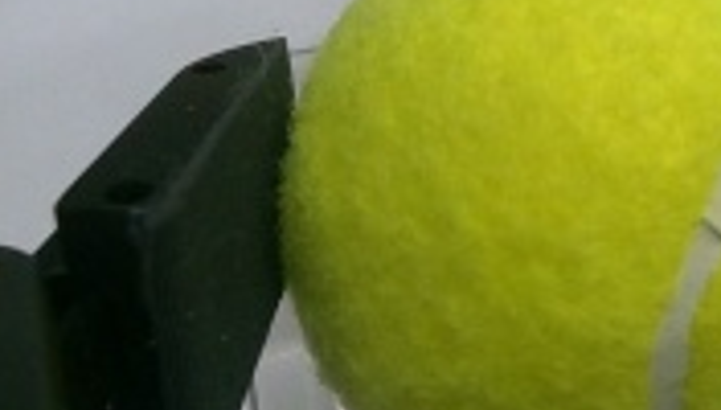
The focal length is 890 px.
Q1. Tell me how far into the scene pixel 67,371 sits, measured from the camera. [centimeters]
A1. 8.0

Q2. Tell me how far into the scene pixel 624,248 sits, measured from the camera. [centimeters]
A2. 7.5

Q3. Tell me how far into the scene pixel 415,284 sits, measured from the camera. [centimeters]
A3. 8.5

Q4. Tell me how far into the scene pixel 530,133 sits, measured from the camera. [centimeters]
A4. 7.8

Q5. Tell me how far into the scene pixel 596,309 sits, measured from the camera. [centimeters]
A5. 7.7

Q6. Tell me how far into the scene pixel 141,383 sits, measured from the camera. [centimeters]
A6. 8.4

